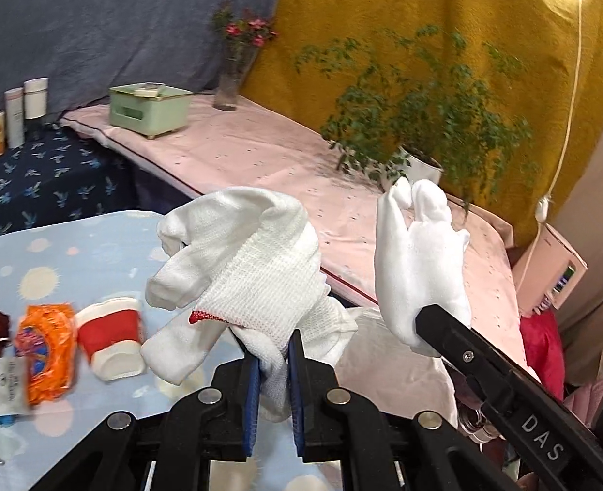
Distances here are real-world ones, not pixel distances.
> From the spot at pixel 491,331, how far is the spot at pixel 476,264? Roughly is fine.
237 millimeters
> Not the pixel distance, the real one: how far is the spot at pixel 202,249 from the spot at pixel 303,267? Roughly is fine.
45 millimeters
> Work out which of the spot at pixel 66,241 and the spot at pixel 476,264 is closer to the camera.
the spot at pixel 66,241
